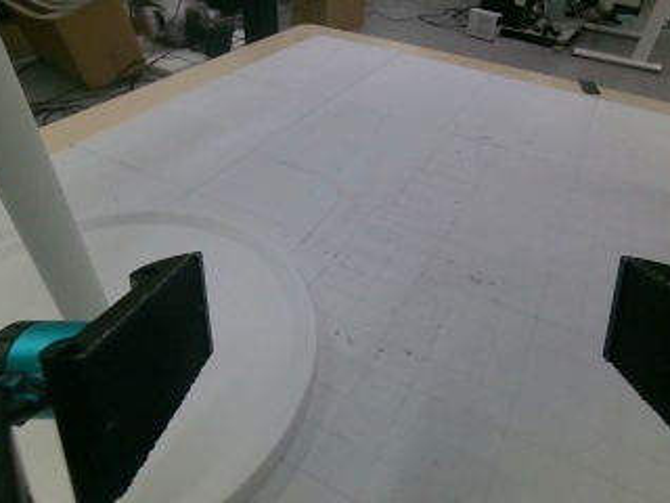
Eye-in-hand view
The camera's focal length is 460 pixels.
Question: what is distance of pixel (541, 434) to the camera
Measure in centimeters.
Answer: 20.2 centimeters

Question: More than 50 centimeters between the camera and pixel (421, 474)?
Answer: Nope

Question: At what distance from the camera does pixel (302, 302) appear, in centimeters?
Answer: 24.6 centimeters

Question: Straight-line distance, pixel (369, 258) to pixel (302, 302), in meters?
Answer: 0.064 meters

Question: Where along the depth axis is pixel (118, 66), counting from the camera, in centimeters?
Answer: 210.1 centimeters

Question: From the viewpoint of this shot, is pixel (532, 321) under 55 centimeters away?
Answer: Yep

